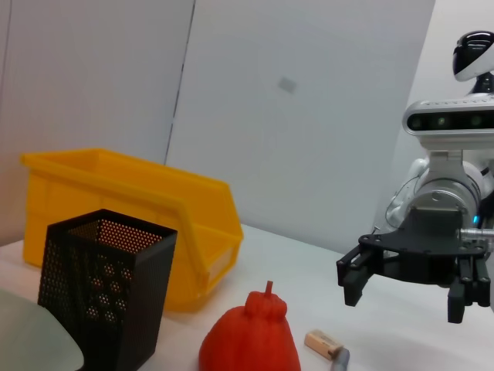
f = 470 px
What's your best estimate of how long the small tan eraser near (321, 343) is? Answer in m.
0.034

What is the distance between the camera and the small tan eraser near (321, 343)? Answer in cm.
46.0

